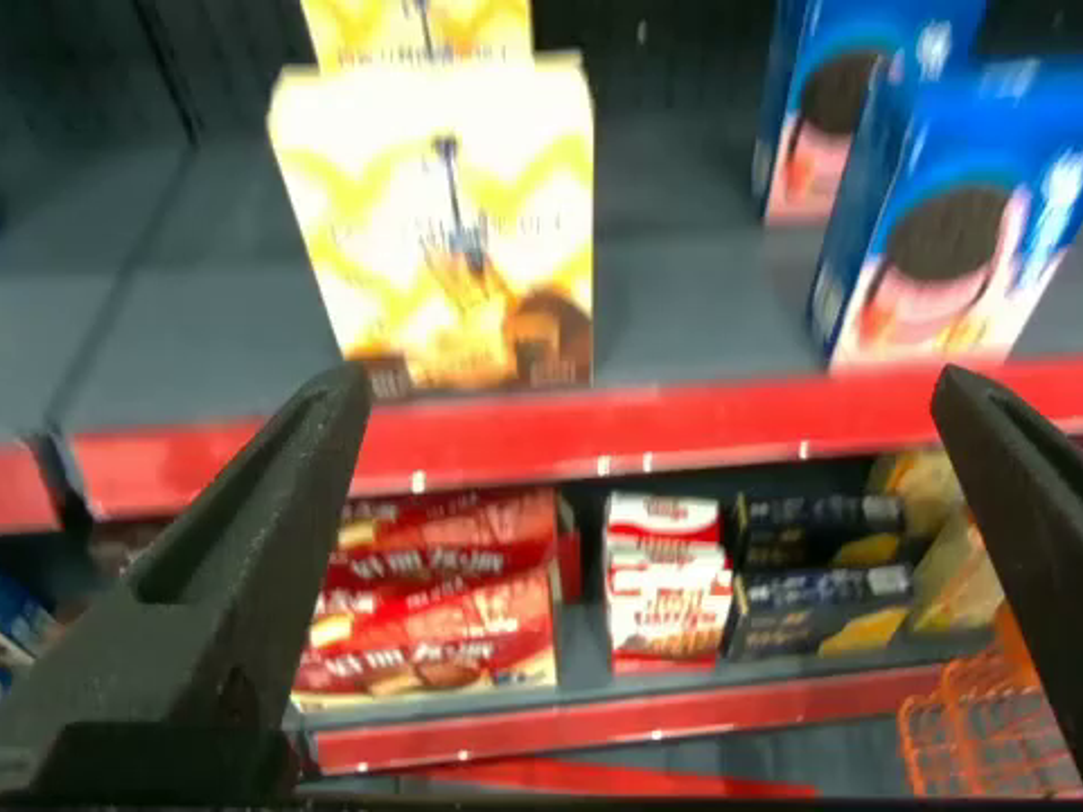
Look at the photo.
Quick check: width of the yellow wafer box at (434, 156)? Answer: 109 millimetres
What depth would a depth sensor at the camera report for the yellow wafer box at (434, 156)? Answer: 262 millimetres
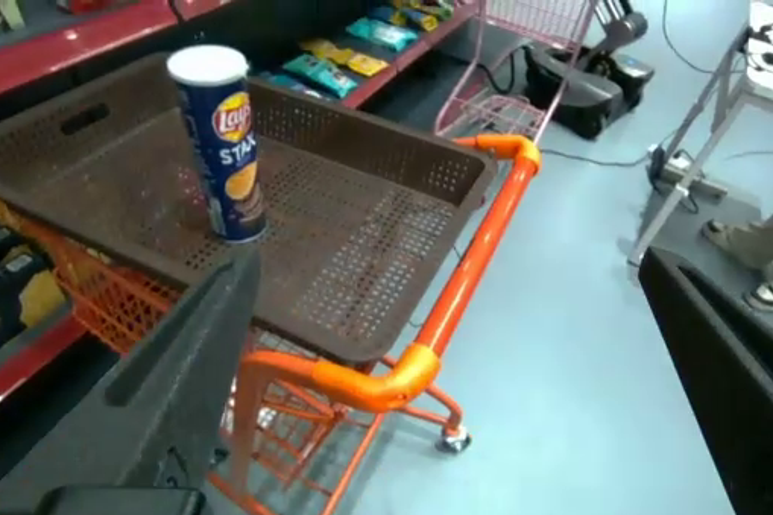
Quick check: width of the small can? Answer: 61 millimetres
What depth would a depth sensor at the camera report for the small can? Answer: 458 millimetres
